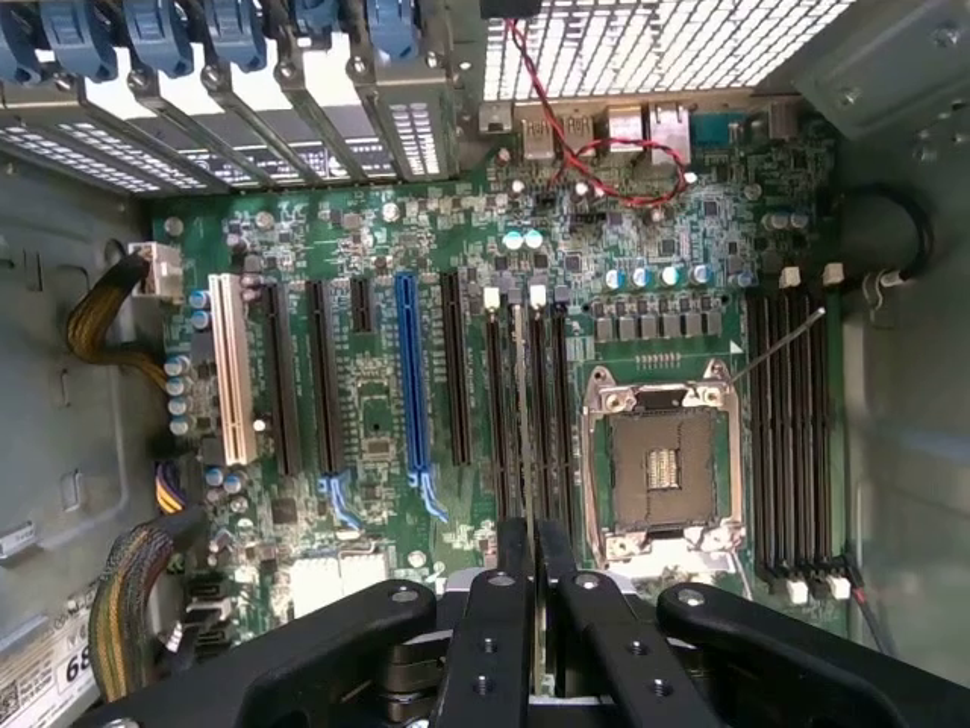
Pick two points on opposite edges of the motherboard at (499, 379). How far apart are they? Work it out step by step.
True size ~ 32.0 cm
Edge pixels: (169, 386), (840, 372)
Size in pixels = sqrt((840 - 169)**2 + (386 - 372)**2) = 671 px
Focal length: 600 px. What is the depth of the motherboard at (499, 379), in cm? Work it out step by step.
Depth = focal length * true size / size in pixels = 600 * 32.0 / 671 = 28.6 cm
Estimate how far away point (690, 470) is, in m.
0.289
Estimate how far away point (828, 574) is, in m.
0.285
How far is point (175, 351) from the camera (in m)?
0.280
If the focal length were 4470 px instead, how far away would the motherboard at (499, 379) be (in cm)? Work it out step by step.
Depth = focal length * true size / size in pixels = 4470 * 32.0 / 671 = 213.2 cm
